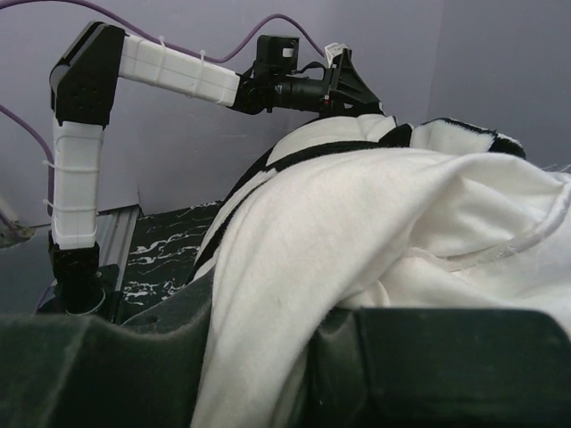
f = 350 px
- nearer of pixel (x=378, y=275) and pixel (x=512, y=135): pixel (x=378, y=275)
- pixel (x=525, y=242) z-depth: 0.10 metres
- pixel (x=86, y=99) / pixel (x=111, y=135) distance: 0.34 metres
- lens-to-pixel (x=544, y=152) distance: 0.56 metres
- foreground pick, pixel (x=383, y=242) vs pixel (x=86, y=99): pixel (x=383, y=242)
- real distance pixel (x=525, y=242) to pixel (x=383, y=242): 0.04 metres
